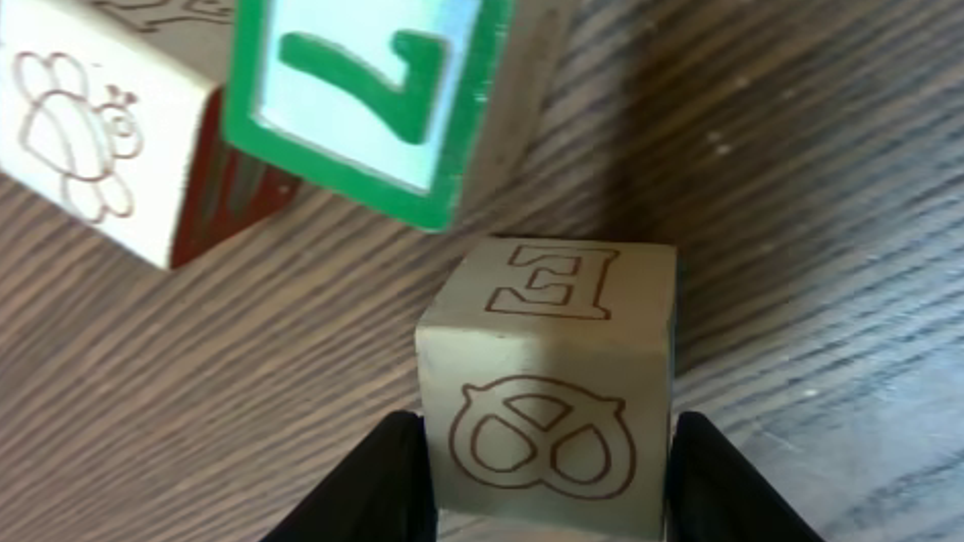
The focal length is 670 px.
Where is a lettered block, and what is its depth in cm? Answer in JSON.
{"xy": [543, 337], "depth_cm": 8.1}
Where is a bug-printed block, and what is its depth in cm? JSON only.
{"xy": [113, 31], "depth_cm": 7.8}
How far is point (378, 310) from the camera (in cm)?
12.0
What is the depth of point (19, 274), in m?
0.146
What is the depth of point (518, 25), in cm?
6.6
